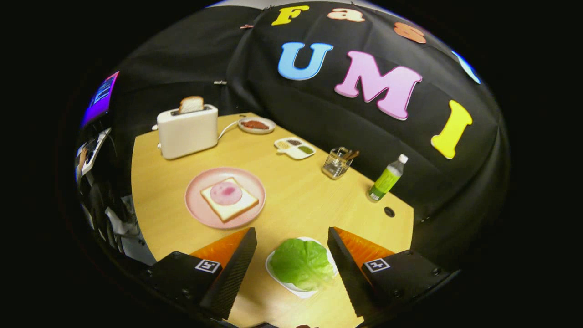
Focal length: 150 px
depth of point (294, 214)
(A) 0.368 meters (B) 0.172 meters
(A) 0.368 meters
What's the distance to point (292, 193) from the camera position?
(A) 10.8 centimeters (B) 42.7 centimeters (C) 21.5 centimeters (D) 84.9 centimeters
(B) 42.7 centimeters
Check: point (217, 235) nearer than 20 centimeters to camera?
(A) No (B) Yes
(A) No
